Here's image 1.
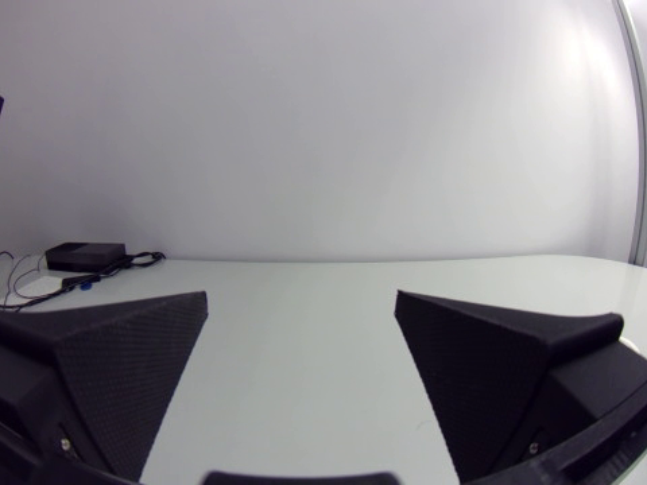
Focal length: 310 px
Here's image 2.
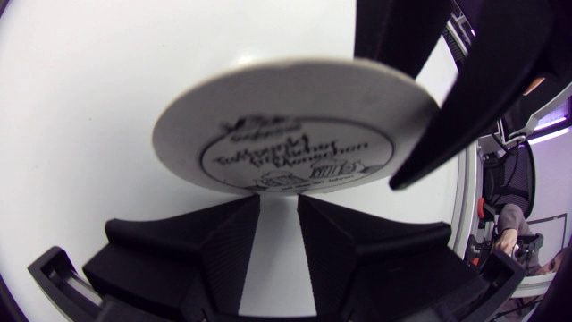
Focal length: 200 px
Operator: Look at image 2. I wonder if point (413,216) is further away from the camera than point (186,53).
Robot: yes
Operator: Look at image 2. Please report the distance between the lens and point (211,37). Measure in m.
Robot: 0.124 meters
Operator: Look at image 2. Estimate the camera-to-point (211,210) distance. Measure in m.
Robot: 0.073 meters
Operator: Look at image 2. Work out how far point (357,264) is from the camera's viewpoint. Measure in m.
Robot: 0.039 meters
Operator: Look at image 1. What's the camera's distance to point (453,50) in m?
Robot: 0.651 meters
